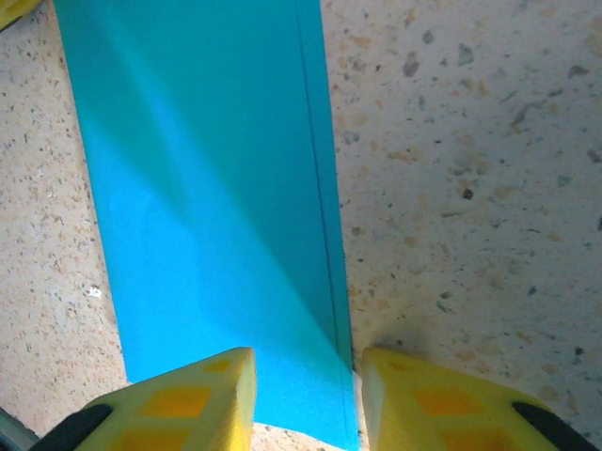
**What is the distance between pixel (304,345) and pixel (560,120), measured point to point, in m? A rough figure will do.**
0.08 m.

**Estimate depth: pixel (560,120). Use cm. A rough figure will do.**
6 cm.

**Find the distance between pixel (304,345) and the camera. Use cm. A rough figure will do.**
10 cm.

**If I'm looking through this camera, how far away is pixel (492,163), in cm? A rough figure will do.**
7 cm.

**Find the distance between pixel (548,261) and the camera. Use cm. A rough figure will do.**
7 cm.

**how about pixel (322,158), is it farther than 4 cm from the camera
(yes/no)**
Yes.

